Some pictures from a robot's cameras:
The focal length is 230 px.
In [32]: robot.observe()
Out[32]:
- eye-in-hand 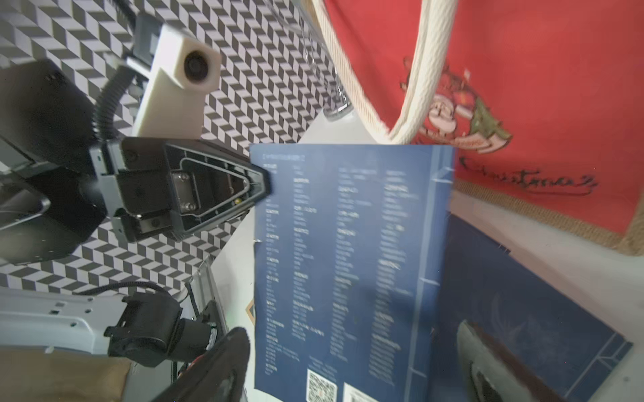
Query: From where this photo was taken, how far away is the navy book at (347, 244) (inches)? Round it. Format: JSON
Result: {"value_in": 6}
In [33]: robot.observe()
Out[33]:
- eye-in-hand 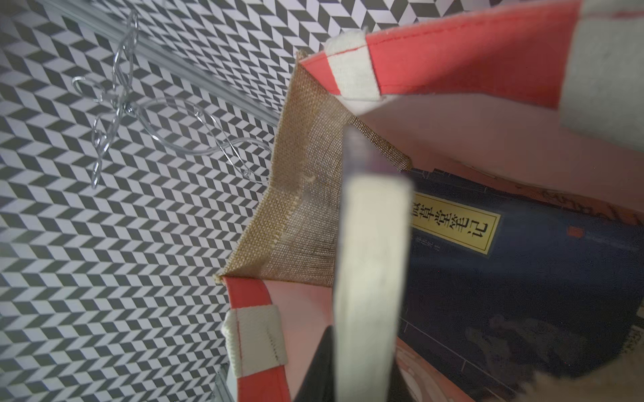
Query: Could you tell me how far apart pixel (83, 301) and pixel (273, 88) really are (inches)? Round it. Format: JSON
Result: {"value_in": 23}
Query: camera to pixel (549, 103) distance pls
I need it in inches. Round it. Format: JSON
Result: {"value_in": 3}
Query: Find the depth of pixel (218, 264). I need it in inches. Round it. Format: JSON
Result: {"value_in": 25}
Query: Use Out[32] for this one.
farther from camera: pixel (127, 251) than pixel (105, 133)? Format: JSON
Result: {"value": true}
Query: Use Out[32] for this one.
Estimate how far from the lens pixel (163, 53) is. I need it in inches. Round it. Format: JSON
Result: {"value_in": 6}
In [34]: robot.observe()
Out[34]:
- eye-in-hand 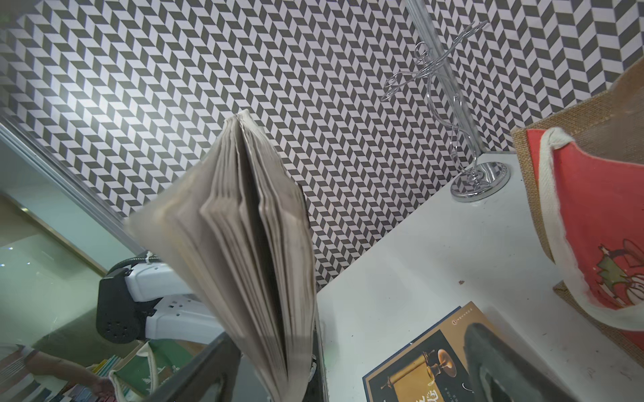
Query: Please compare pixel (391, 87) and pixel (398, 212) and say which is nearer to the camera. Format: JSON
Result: {"value": "pixel (391, 87)"}
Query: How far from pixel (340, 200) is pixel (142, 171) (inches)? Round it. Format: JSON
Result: {"value_in": 21}
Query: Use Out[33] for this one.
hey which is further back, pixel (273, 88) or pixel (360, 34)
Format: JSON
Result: {"value": "pixel (273, 88)"}
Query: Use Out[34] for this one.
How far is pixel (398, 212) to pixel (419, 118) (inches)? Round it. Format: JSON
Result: {"value_in": 11}
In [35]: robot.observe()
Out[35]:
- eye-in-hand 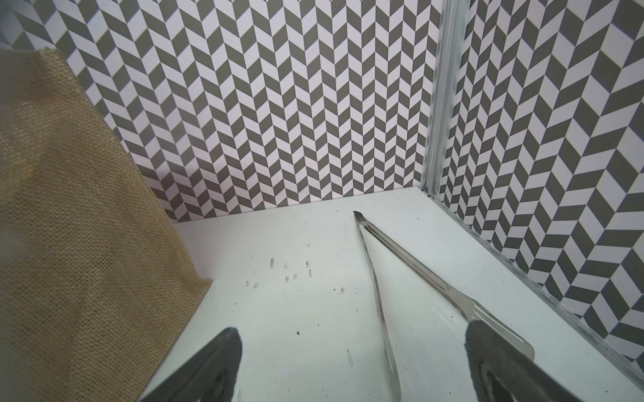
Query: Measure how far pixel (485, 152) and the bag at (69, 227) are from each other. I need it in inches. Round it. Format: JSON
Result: {"value_in": 21}
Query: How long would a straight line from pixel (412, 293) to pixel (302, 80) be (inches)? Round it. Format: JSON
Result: {"value_in": 15}
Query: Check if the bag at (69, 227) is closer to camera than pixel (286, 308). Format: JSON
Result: {"value": true}
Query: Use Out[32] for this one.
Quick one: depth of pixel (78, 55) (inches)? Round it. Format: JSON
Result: {"value_in": 17}
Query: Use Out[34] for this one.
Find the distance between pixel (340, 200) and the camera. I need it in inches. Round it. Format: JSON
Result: {"value_in": 28}
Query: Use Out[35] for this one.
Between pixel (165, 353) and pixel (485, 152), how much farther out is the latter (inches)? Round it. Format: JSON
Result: {"value_in": 7}
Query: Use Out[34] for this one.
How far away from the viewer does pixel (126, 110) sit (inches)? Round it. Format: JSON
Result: {"value_in": 21}
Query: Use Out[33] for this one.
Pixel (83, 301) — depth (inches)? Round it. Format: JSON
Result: {"value_in": 18}
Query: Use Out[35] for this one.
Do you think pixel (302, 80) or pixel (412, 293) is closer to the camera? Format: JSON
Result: {"value": "pixel (412, 293)"}
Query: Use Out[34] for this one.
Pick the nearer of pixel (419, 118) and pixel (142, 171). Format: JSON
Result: {"value": "pixel (142, 171)"}
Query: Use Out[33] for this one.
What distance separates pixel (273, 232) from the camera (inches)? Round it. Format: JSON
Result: {"value_in": 6}
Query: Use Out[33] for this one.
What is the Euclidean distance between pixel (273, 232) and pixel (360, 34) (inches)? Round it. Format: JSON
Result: {"value_in": 5}
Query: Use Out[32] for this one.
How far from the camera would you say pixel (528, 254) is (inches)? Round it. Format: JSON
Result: {"value_in": 8}
